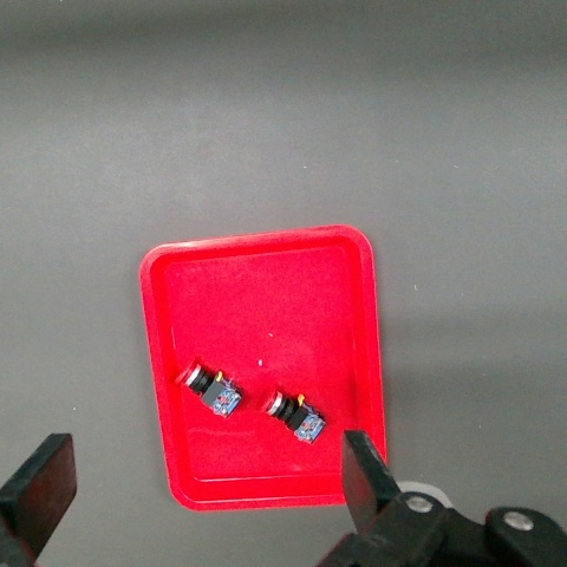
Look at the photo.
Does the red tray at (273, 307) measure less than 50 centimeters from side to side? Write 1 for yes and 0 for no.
1

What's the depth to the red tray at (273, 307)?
550 millimeters

